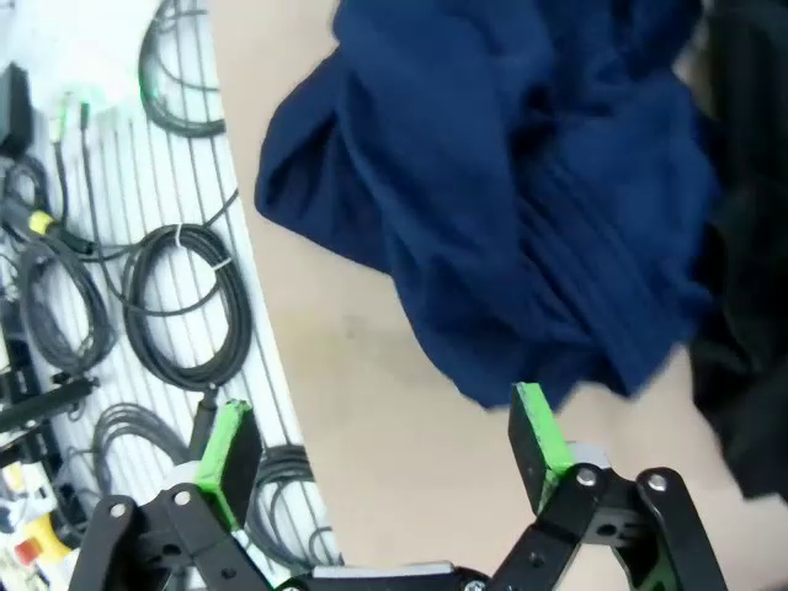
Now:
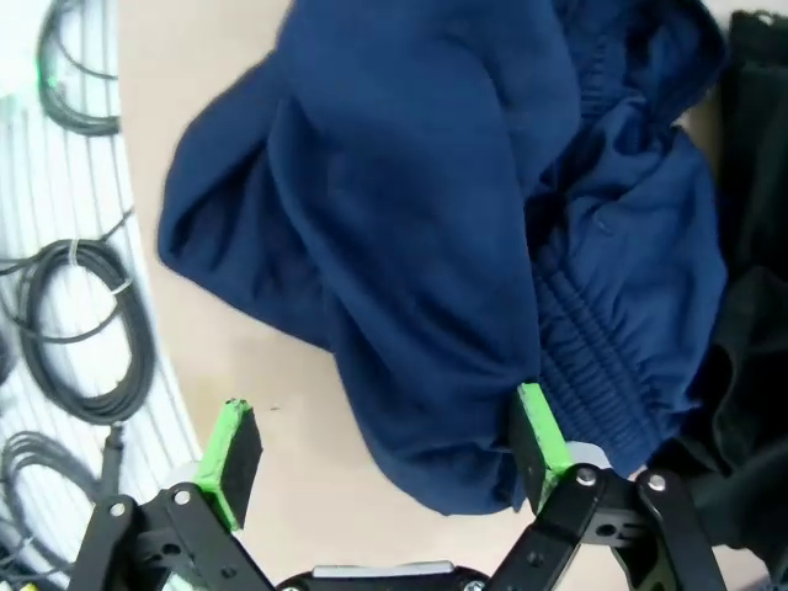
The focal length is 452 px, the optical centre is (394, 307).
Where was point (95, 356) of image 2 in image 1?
[195, 328]
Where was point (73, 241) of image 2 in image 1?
[177, 226]
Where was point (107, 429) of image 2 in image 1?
[202, 393]
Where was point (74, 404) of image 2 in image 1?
[172, 373]
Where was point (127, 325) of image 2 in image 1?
[227, 298]
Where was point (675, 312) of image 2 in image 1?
[662, 201]
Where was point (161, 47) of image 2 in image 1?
[253, 51]
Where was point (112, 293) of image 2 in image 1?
[214, 269]
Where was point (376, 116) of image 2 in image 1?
[406, 69]
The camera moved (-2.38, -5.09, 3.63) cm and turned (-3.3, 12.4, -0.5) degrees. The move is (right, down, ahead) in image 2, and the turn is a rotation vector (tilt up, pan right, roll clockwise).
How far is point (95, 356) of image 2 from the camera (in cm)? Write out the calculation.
Same point in image 1: (195, 328)
Lens distortion: too large to triangulate
Depth ≈ 36.5 cm
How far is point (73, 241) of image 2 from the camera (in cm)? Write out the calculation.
Same point in image 1: (177, 226)
Lens distortion: too large to triangulate
Depth ≈ 32.9 cm
